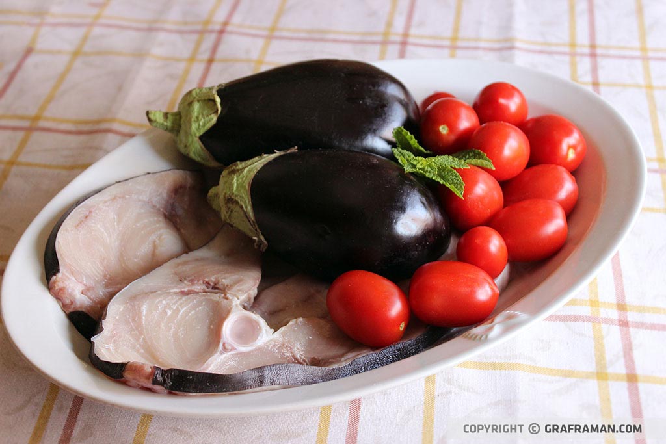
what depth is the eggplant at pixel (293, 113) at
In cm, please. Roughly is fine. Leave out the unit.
59
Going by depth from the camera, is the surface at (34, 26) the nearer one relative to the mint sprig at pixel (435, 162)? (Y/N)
N
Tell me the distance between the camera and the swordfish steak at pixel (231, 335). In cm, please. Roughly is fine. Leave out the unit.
51
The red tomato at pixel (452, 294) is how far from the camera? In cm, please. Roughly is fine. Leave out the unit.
52
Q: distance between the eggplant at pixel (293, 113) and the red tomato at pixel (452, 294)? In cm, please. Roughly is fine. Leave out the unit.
15
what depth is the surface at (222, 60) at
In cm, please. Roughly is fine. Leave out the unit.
81
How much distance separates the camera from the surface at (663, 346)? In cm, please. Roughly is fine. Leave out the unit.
55
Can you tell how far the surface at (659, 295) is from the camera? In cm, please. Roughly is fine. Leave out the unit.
58
